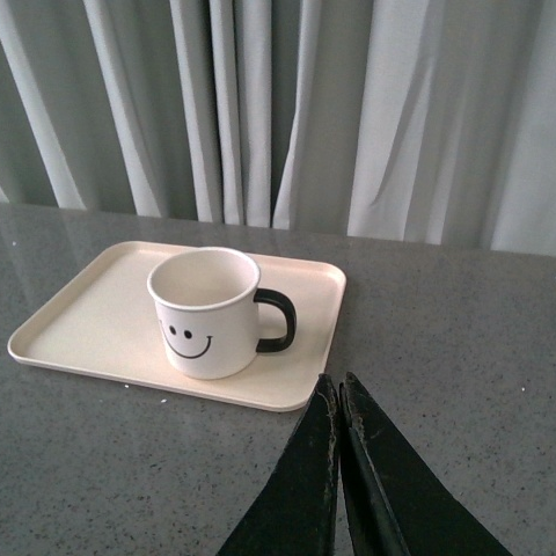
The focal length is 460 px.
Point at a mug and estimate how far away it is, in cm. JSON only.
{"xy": [205, 292], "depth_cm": 43.4}
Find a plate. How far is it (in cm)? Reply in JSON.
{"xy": [97, 330], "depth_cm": 46.4}
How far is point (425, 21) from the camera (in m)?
0.435
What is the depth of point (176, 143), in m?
0.640
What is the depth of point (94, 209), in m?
0.716
